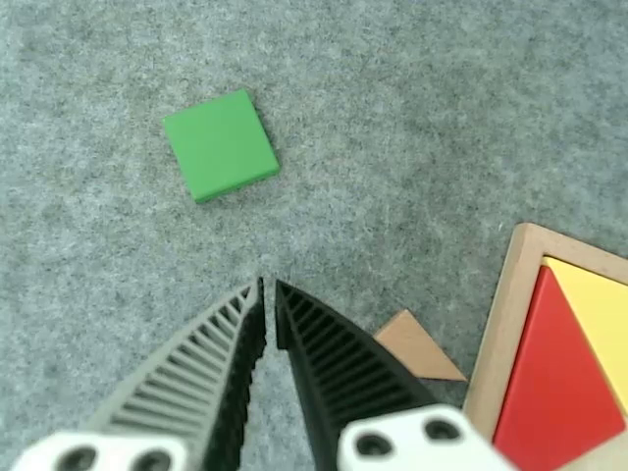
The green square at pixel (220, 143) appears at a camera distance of 172 millimetres.
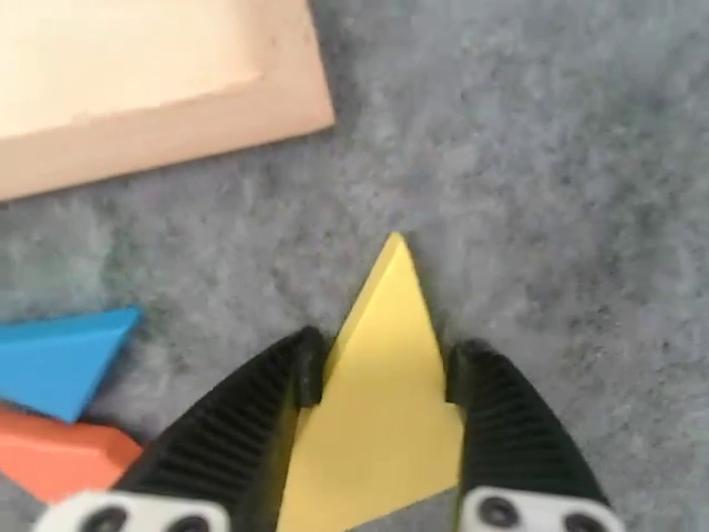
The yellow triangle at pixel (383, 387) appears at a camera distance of 120 millimetres.
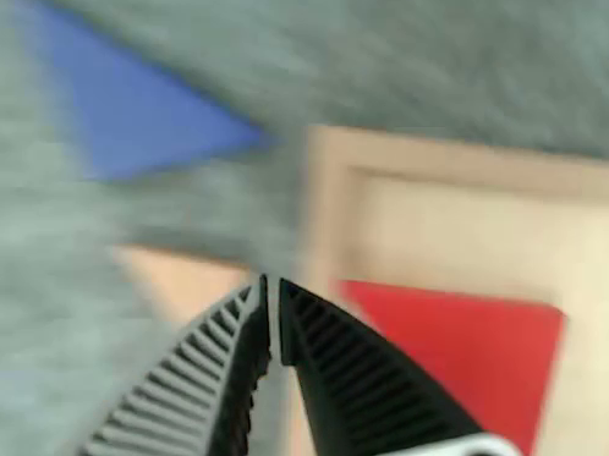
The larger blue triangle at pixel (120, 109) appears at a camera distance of 131 millimetres.
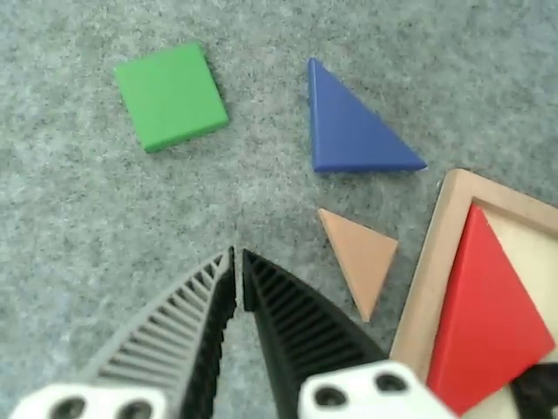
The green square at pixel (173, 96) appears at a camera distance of 148 millimetres.
